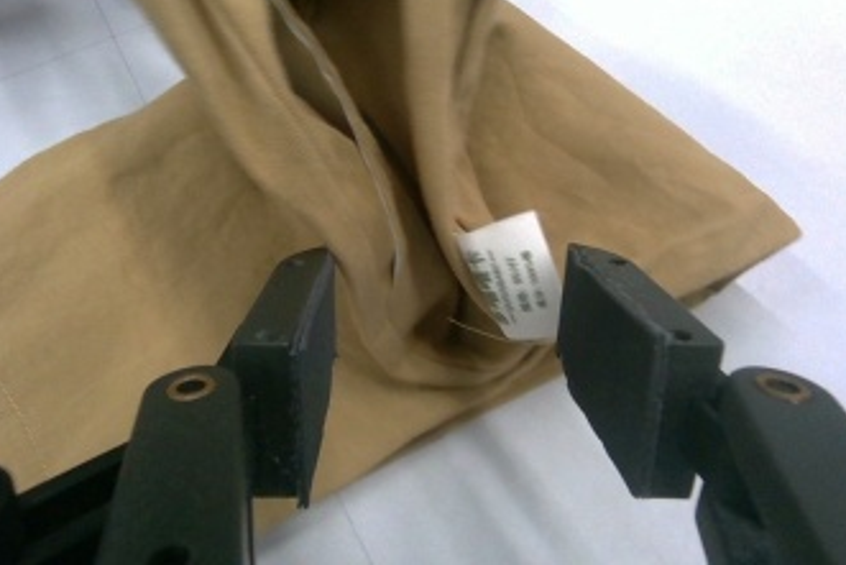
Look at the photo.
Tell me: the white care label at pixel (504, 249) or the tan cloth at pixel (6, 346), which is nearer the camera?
The white care label.

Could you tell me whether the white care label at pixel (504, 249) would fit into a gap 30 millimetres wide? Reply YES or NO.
YES.

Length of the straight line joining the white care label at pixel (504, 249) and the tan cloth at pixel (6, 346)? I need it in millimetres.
155 millimetres.

